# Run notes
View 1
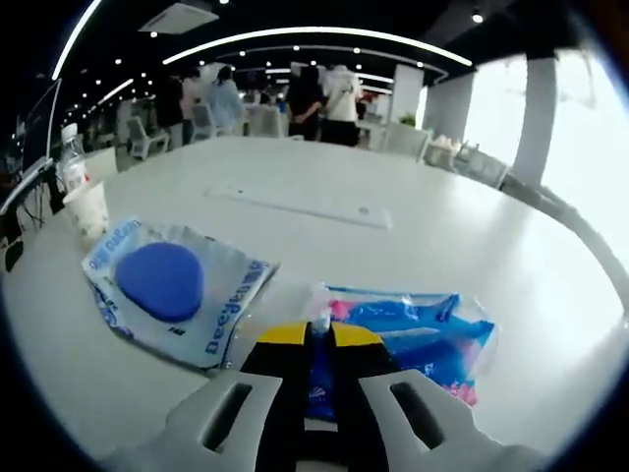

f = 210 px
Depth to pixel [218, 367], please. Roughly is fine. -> 3 inches
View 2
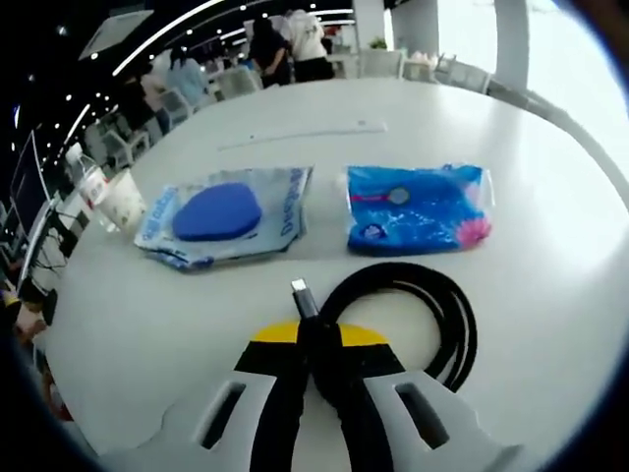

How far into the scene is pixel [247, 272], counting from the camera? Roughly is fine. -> 6 inches
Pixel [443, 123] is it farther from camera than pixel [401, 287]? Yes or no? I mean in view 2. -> yes
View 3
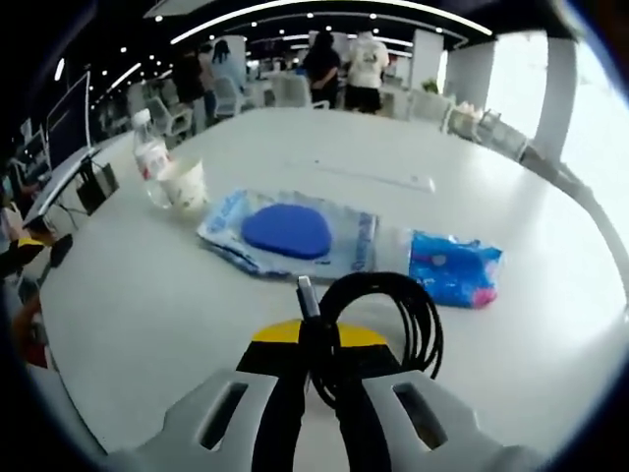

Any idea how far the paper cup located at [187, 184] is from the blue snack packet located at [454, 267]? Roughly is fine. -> 13 inches
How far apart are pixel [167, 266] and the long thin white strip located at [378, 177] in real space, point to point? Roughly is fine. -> 14 inches
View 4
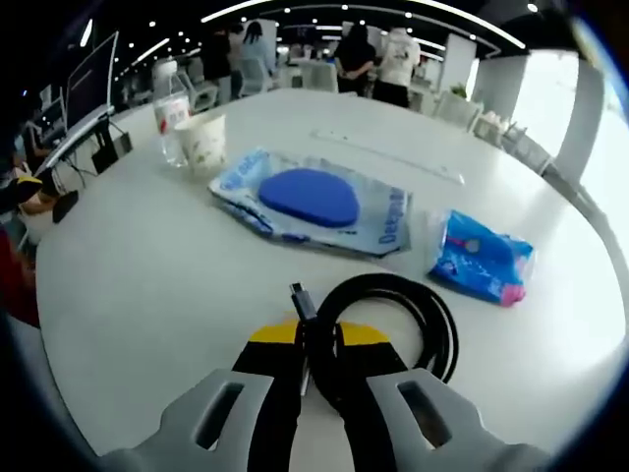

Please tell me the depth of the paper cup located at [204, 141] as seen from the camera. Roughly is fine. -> 8 inches
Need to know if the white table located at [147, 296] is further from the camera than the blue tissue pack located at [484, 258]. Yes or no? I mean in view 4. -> no
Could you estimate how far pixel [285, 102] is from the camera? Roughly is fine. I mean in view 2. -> 19 inches
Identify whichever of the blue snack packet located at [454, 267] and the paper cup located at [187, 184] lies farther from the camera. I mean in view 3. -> the paper cup
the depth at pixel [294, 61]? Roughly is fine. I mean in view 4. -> 93 inches
